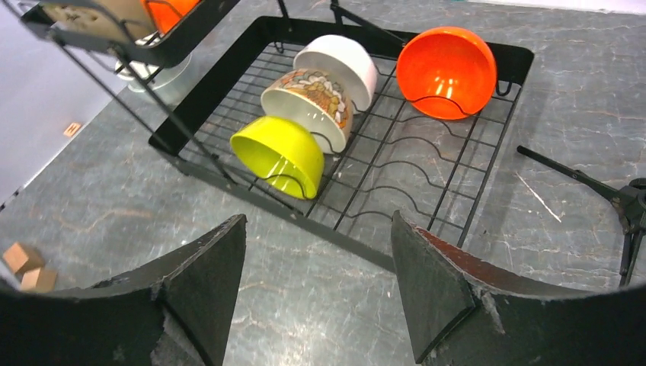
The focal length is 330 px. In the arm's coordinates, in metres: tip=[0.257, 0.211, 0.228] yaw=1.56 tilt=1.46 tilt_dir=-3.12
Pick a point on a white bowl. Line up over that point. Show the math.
White bowl: pixel (333, 55)
Going straight down, the gripper lands at: (373, 315)
Offset right in the image ≈ -0.011 m
Offset up in the image ≈ 0.252 m
Image right, in the arm's axes = (cos(yaw), sin(yaw)) = (cos(1.56), sin(1.56)) = (0.011, 1.000)
Image up, in the arm's axes = (-sin(yaw), cos(yaw)) = (-1.000, 0.011)
Move = offset right × image right + offset up × image up = -0.011 × (0.011, 1.000) + 0.252 × (-1.000, 0.011) = (-0.252, -0.008) m
New position = tip + move = (0.257, 0.211) + (-0.252, -0.008) = (0.005, 0.203) m
Length of the move = √((-0.252)² + (-0.008)²) = 0.252 m
Lined up to begin with (within 0.02 m)? 0.252 ≥ 0.02, so no
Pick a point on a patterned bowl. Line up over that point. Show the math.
Patterned bowl: pixel (303, 98)
Going straight down, the gripper lands at: (373, 315)
Offset right in the image ≈ -0.042 m
Offset up in the image ≈ 0.189 m
Image right, in the arm's axes = (cos(yaw), sin(yaw)) = (cos(1.56), sin(1.56)) = (0.011, 1.000)
Image up, in the arm's axes = (-sin(yaw), cos(yaw)) = (-1.000, 0.011)
Move = offset right × image right + offset up × image up = -0.042 × (0.011, 1.000) + 0.189 × (-1.000, 0.011) = (-0.189, -0.040) m
New position = tip + move = (0.257, 0.211) + (-0.189, -0.040) = (0.068, 0.171) m
Length of the move = √((-0.189)² + (-0.040)²) = 0.193 m
Lined up to begin with (within 0.02 m)? 0.193 ≥ 0.02, so no
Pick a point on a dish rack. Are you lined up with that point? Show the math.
Dish rack: pixel (414, 165)
Going straight down, the gripper lands at: (373, 315)
Offset right in the image ≈ 0.063 m
Offset up in the image ≈ 0.169 m
Image right, in the arm's axes = (cos(yaw), sin(yaw)) = (cos(1.56), sin(1.56)) = (0.011, 1.000)
Image up, in the arm's axes = (-sin(yaw), cos(yaw)) = (-1.000, 0.011)
Move = offset right × image right + offset up × image up = 0.063 × (0.011, 1.000) + 0.169 × (-1.000, 0.011) = (-0.168, 0.065) m
New position = tip + move = (0.257, 0.211) + (-0.168, 0.065) = (0.089, 0.276) m
Length of the move = √((-0.168)² + 0.065²) = 0.180 m
Lined up (within 0.02 m)? 0.180 ≥ 0.02, so no
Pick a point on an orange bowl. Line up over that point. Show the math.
Orange bowl: pixel (445, 61)
Going straight down, the gripper lands at: (373, 315)
Offset right in the image ≈ 0.112 m
Offset up in the image ≈ 0.257 m
Image right, in the arm's axes = (cos(yaw), sin(yaw)) = (cos(1.56), sin(1.56)) = (0.011, 1.000)
Image up, in the arm's axes = (-sin(yaw), cos(yaw)) = (-1.000, 0.011)
Move = offset right × image right + offset up × image up = 0.112 × (0.011, 1.000) + 0.257 × (-1.000, 0.011) = (-0.256, 0.115) m
New position = tip + move = (0.257, 0.211) + (-0.256, 0.115) = (0.001, 0.326) m
Length of the move = √((-0.256)² + 0.115²) = 0.281 m
Lined up to begin with (within 0.02 m)? 0.281 ≥ 0.02, so no
